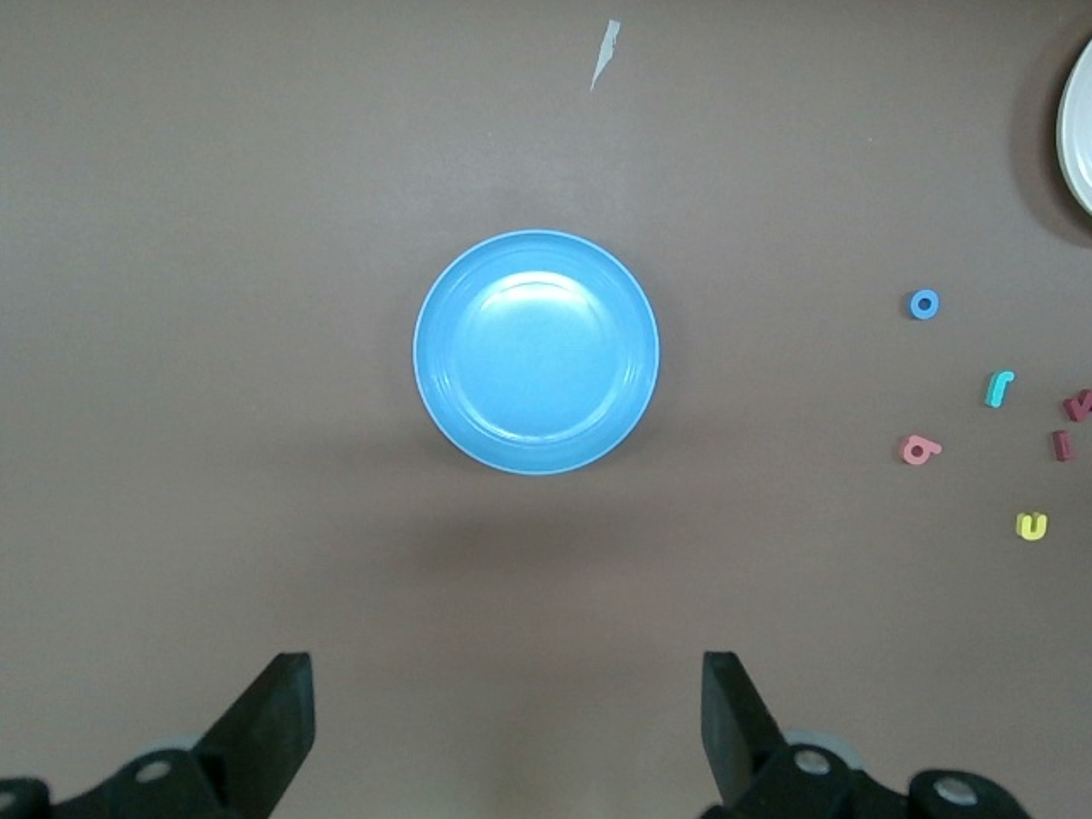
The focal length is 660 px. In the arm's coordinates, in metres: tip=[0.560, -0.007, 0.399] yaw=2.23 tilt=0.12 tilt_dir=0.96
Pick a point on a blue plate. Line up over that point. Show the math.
Blue plate: at (536, 352)
Going straight down, the gripper lands at: (521, 394)
Gap right in the picture ~ 0.013 m
Gap up in the picture ~ 0.035 m
Picture right, in the arm's axes = (cos(yaw), sin(yaw)) = (cos(2.23), sin(2.23)) = (-0.612, 0.790)
Picture up, in the arm's axes = (-sin(yaw), cos(yaw)) = (-0.790, -0.612)
Move = gap right * picture right + gap up * picture up = 0.013 * (-0.612, 0.790) + 0.035 * (-0.790, -0.612) = (-0.036, -0.011) m
Target = tip + move = (0.560, -0.007) + (-0.036, -0.011) = (0.524, -0.018) m
Length of the move = sqrt((-0.036)**2 + (-0.011)**2) = 0.038 m
Lined up to begin with (within 0.02 m)? 0.038 >= 0.02, so no
